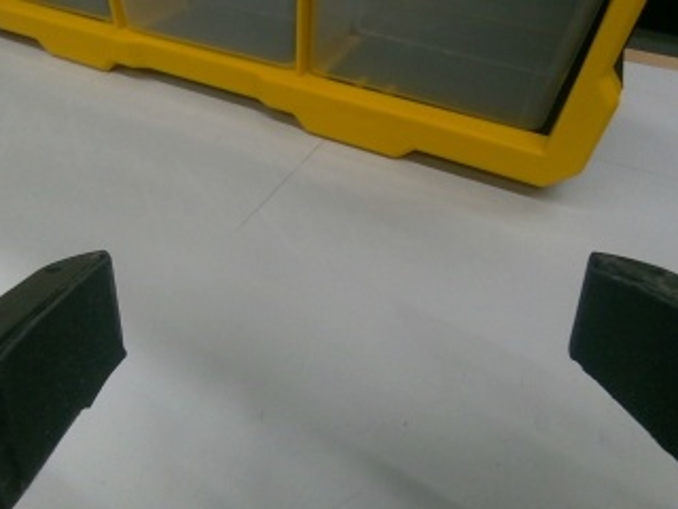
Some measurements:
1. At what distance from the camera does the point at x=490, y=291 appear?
Looks like 177 mm.
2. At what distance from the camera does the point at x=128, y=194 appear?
Looks like 199 mm.
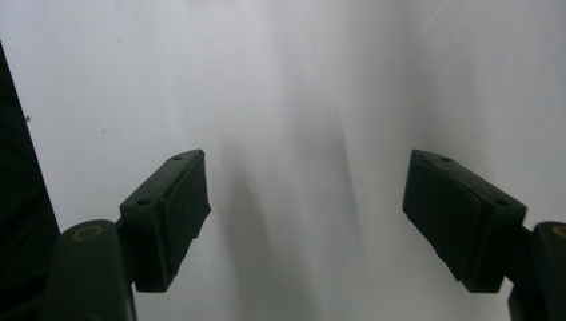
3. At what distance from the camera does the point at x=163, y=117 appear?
Looks like 123 mm.
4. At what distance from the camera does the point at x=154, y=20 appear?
Looks like 120 mm.
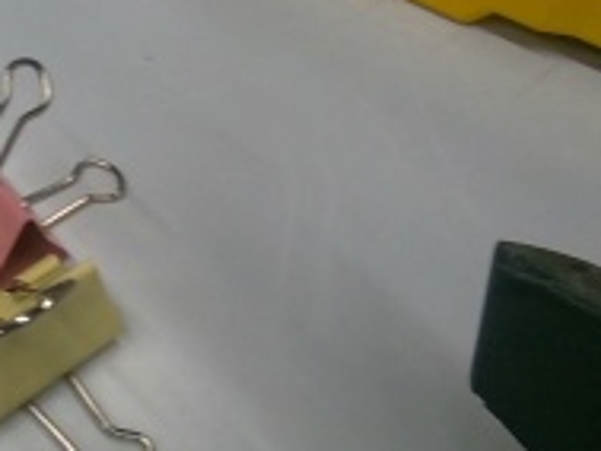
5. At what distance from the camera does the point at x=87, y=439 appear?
Looks like 135 mm.
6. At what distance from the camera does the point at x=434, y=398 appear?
Looks like 153 mm.
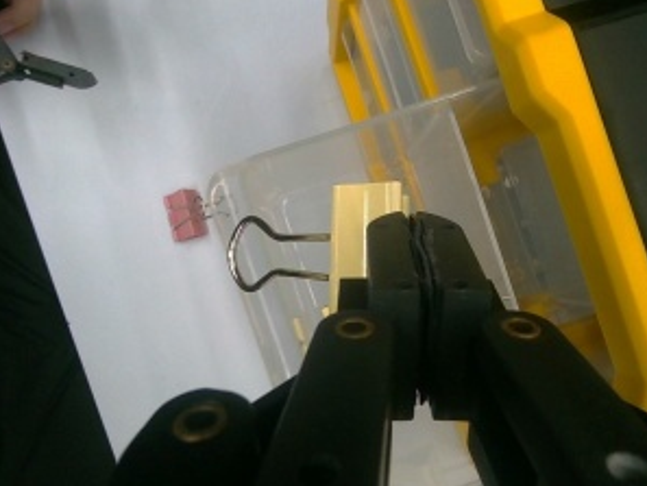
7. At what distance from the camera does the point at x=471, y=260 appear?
Looks like 91 mm.
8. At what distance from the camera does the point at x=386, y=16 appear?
Looks like 236 mm.
